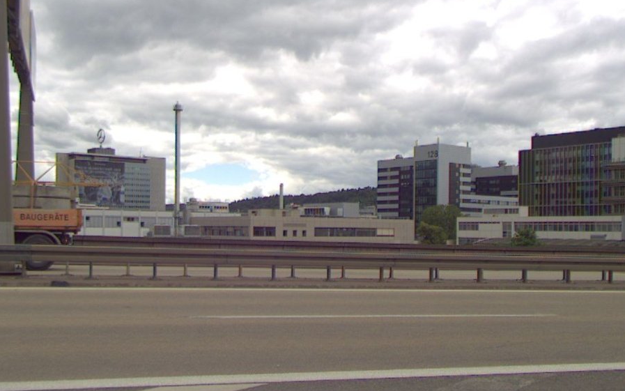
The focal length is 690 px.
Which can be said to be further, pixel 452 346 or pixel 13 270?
pixel 13 270

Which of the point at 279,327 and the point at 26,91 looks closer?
the point at 279,327

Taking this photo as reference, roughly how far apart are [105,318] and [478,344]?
191 inches

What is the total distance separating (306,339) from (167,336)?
5.46ft

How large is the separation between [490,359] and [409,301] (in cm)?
481

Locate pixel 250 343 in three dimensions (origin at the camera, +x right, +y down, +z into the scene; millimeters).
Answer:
(-727, 1652, 7868)

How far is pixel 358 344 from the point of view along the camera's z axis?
26.5ft

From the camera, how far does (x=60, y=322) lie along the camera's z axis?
8.49 meters

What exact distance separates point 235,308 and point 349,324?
197cm

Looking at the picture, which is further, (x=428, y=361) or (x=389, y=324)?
(x=389, y=324)

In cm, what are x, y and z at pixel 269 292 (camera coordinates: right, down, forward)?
(-82, 173, 1261)

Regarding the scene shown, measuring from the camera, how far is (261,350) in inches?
292

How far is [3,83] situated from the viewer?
555 inches

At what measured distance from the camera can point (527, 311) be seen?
1152 cm

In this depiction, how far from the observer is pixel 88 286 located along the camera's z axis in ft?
41.0

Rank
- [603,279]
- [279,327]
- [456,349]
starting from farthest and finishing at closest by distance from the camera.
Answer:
[603,279] > [279,327] > [456,349]

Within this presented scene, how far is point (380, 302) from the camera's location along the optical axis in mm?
12034

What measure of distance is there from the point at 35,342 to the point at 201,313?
2.86 metres

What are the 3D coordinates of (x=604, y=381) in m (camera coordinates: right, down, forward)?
(2.79, 1.72, 6.77)

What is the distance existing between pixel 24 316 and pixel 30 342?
1.79 m

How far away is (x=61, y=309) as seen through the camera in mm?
9591

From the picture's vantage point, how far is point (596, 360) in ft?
25.4

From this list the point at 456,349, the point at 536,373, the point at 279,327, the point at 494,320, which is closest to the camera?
the point at 536,373
